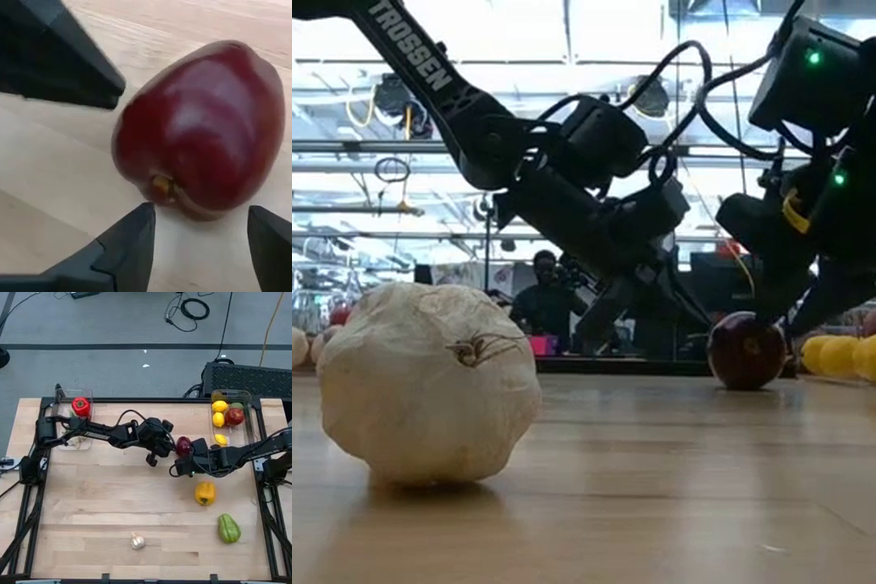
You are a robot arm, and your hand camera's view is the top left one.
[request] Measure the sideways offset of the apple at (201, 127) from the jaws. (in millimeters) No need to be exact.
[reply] 2 mm to the left.
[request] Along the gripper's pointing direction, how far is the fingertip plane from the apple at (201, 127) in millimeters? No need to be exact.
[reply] 11 mm.
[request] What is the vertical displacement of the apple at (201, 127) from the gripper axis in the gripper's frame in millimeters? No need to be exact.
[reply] 30 mm up.
